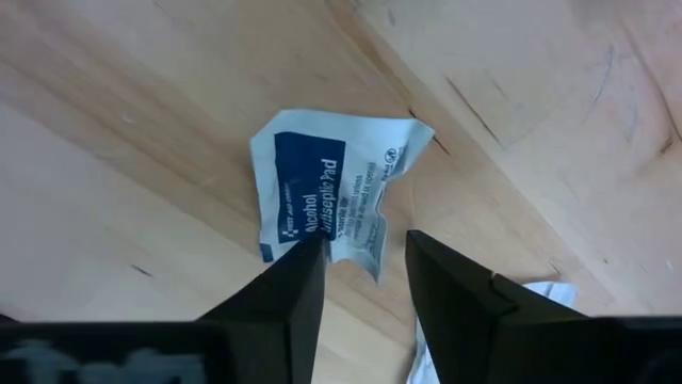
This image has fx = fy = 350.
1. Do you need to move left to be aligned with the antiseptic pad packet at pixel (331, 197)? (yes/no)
Yes.
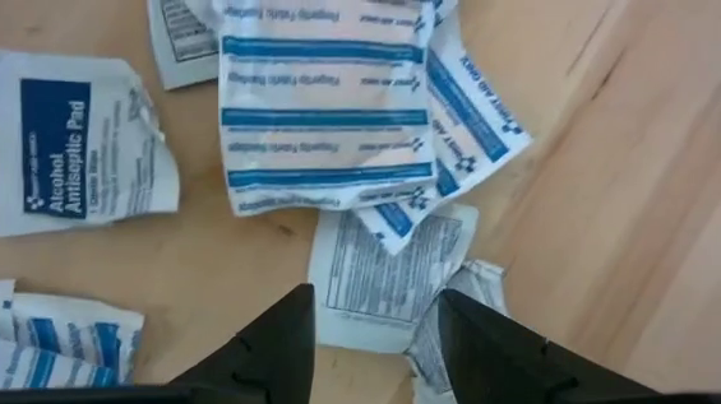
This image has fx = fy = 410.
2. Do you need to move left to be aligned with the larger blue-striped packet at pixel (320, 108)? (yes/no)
Yes.
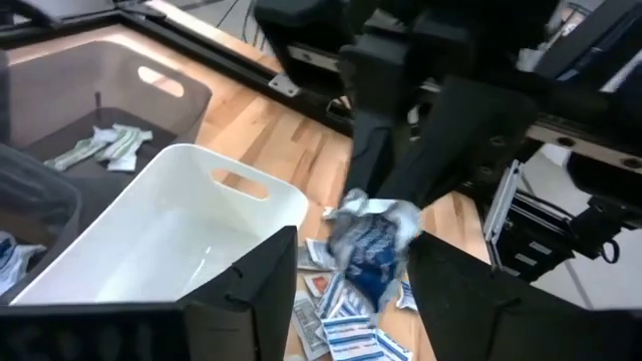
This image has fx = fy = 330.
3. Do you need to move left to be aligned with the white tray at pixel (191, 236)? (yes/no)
Yes.
